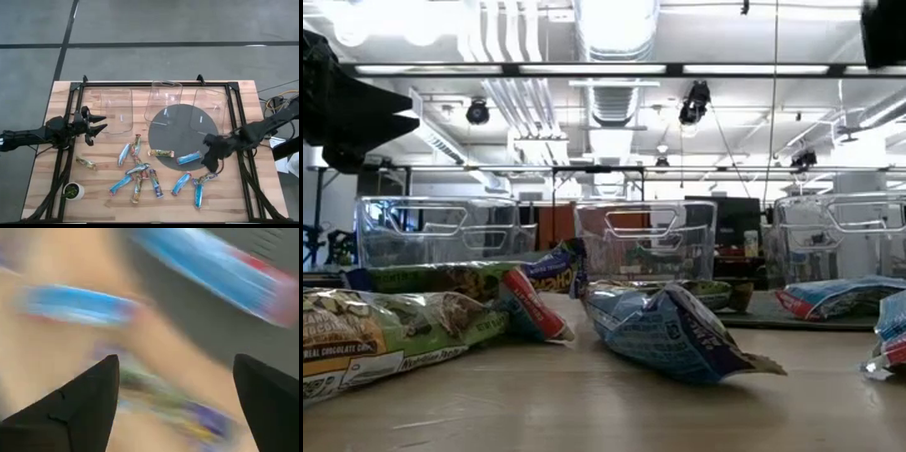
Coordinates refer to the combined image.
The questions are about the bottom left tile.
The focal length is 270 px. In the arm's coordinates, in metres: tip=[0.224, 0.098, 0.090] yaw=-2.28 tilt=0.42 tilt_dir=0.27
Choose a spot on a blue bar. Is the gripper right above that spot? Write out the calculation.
Blue bar: at (225, 260)
Going straight down, the gripper lands at: (217, 332)
Gap right in the image ≈ 0.004 m
Gap up in the image ≈ 0.054 m
Image right, in the arm's axes = (cos(yaw), sin(yaw)) = (cos(-2.28), sin(-2.28)) = (-0.651, -0.759)
Image up, in the arm's axes = (-sin(yaw), cos(yaw)) = (0.759, -0.651)
Move = gap right · image right + gap up · image up = 0.004 · (-0.651, -0.759) + 0.054 · (0.759, -0.651) = (0.038, -0.038) m
New position = tip + move = (0.224, 0.098) + (0.038, -0.038) = (0.262, 0.060) m
Length of the move = √(0.038² + (-0.038)²) = 0.054 m
Lined up (within 0.02 m)? 0.054 ≥ 0.02, so no
